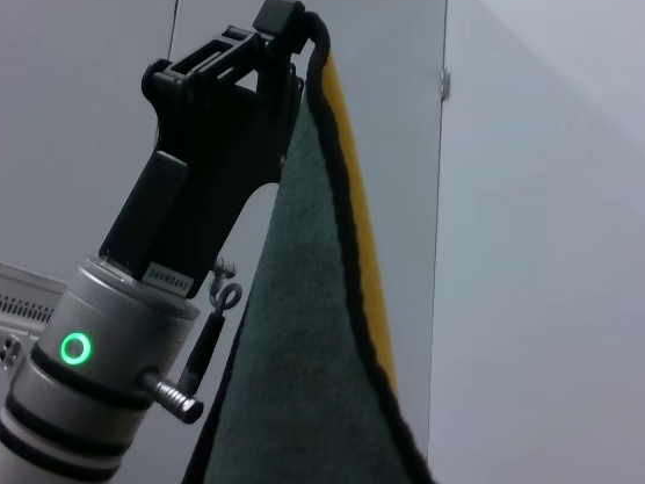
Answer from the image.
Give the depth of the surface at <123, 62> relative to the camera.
That's 84.1 centimetres.
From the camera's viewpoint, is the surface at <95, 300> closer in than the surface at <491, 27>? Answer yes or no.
yes
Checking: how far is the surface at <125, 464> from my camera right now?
Estimated at 72.1 centimetres.
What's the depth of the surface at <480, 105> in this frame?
Estimated at 102.8 centimetres.
